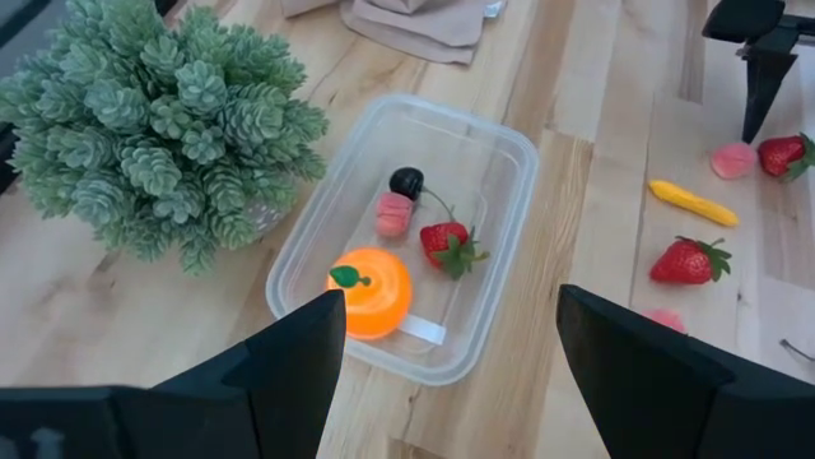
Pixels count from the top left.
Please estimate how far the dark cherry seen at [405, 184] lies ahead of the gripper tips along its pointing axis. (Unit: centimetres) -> 18.8
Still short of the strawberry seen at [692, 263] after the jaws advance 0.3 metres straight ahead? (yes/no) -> no
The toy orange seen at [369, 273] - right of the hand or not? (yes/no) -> no
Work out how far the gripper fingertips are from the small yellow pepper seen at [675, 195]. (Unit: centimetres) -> 28.7
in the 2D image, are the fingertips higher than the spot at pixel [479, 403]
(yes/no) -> yes
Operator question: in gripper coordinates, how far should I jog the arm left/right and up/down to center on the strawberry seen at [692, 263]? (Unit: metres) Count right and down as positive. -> [0.177, 0.056]
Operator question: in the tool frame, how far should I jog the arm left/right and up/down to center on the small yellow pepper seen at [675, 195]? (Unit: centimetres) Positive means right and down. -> [19.3, 2.5]
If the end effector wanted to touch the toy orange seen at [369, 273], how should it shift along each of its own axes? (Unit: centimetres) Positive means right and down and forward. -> [-3.4, 4.6, 11.6]
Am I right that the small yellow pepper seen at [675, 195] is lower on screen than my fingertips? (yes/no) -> no
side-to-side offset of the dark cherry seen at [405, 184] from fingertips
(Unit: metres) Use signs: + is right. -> -0.015
